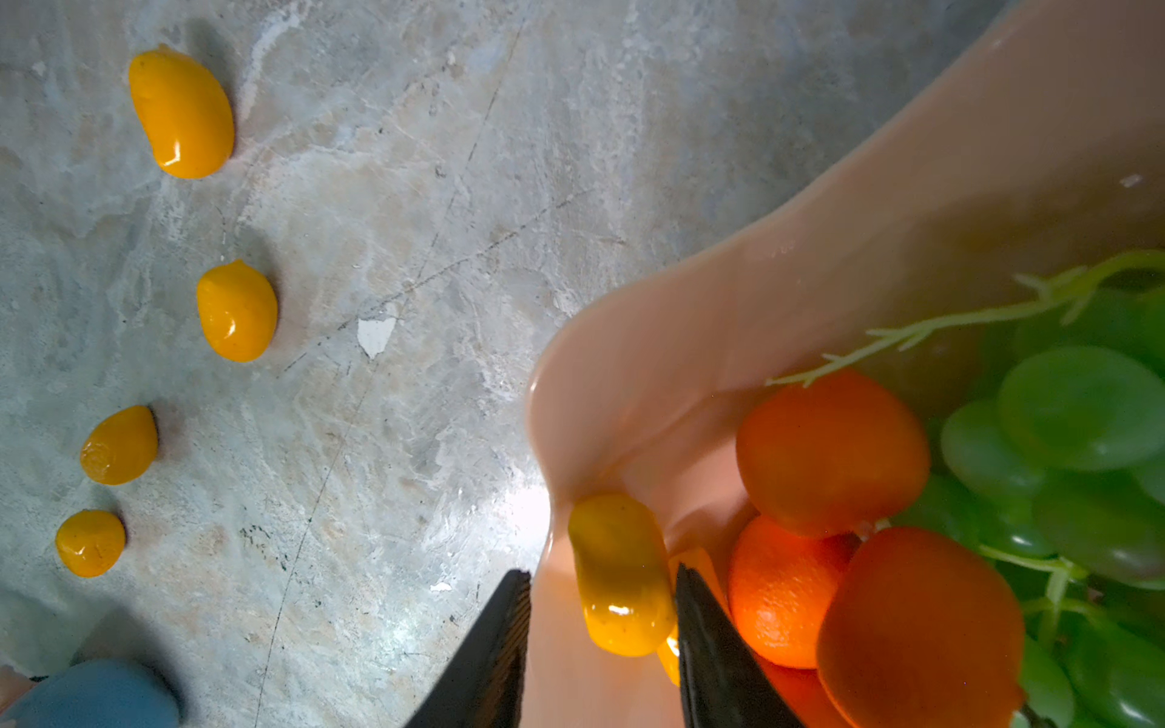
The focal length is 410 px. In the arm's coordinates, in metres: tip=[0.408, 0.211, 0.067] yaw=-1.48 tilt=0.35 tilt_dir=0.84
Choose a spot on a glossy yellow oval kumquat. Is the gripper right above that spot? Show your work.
Glossy yellow oval kumquat: pixel (621, 585)
Spot straight below the gripper: (594, 591)
Gap right in the picture ≈ 0.006 m
Gap up in the picture ≈ 0.002 m
Picture right, in the arm's axes = (cos(yaw), sin(yaw)) = (cos(-1.48), sin(-1.48)) = (0.091, -0.996)
Picture up, in the arm's axes = (-sin(yaw), cos(yaw)) = (0.996, 0.091)
Move = gap right * picture right + gap up * picture up = 0.006 * (0.091, -0.996) + 0.002 * (0.996, 0.091) = (0.003, -0.006) m
New position = tip + move = (0.408, 0.211) + (0.003, -0.006) = (0.411, 0.205) m
Length of the move = sqrt(0.003^2 + (-0.006)^2) = 0.007 m
Lined up (within 0.02 m)? 0.007 < 0.02, so yes
